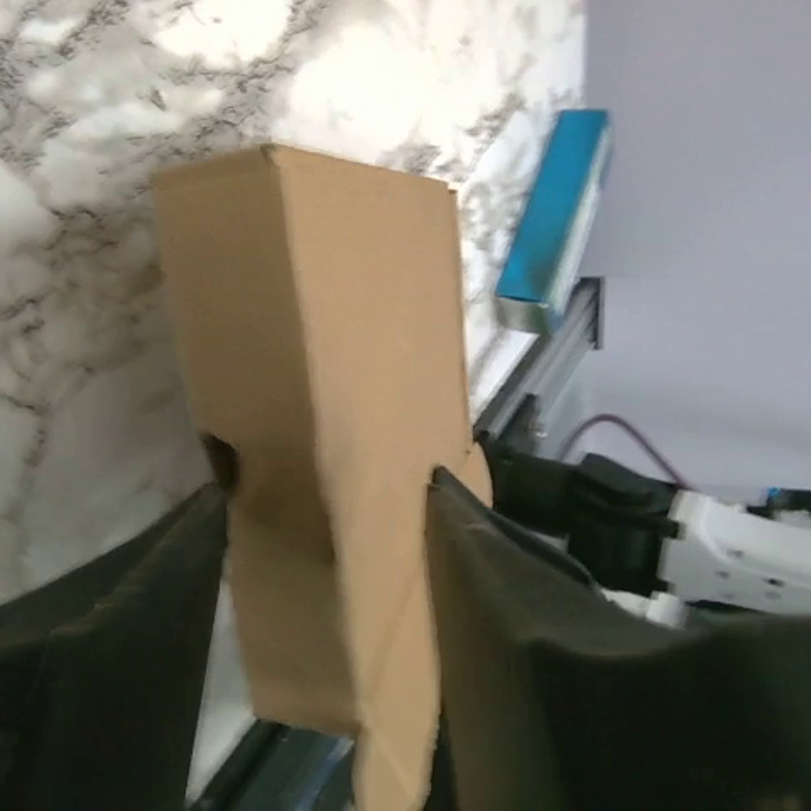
<question>remaining TCP advance to the plain brown cardboard paper box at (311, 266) in inches?</question>
<answer>1.9 inches.</answer>
